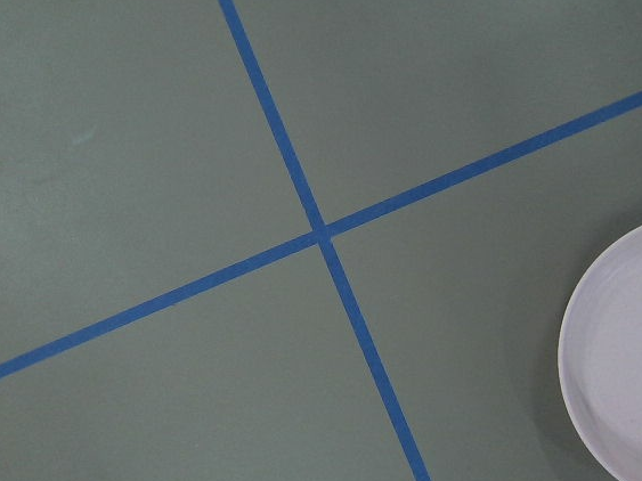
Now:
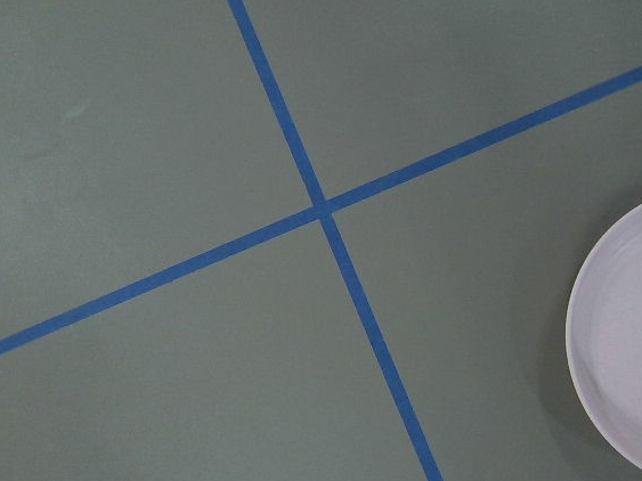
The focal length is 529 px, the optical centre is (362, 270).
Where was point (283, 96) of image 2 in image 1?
[283, 124]
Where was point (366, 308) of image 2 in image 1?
[364, 330]
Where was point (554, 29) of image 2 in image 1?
[547, 59]
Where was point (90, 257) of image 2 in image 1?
[95, 279]
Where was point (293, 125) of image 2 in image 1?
[293, 152]
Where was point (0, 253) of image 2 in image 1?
[8, 276]
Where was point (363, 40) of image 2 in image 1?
[361, 70]
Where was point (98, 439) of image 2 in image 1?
[102, 458]
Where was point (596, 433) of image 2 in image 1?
[589, 454]
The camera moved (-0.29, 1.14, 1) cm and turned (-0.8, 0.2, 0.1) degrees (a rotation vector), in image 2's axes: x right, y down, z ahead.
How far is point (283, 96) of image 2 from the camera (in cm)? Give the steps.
In image 1: (283, 124)
Lens distortion: small
Corrected for the turn = (283, 124) rotated by (0.8, -0.2, -0.1) degrees = (281, 116)
Parallax in y = 116 - 96 = 20 px
Pixels from centre = 116 - 270 = -154 px
Depth = (focal length * move down - pixels from centre * move ahead) / parallax = (529 * 1.14 - (-154) * 1) / 20 = (603.06 - (-154)) / 20 = 757.06 / 20 = 37.9 cm
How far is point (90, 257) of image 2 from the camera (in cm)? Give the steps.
In image 1: (95, 279)
Lens distortion: small
Corrected for the turn = (95, 279) rotated by (0.8, -0.2, -0.1) degrees = (93, 272)
Parallax in y = 272 - 257 = 15 px
Pixels from centre = 272 - 270 = 2 px
Depth = (focal length * move down - pixels from centre * move ahead) / parallax = (529 * 1.14 - 2 * 1) / 15 = (603.06 - 2) / 15 = 601.06 / 15 = 40.1 cm
